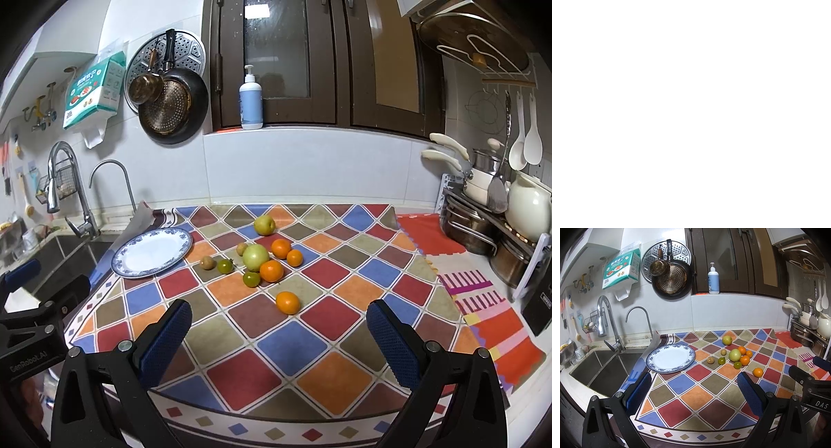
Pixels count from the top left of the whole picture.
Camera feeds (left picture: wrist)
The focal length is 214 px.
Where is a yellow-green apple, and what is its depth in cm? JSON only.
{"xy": [264, 224], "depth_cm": 48.6}
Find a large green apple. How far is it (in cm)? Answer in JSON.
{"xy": [256, 257], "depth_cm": 37.0}
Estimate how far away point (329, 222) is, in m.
0.550
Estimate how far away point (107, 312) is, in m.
0.276
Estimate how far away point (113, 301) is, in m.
0.302
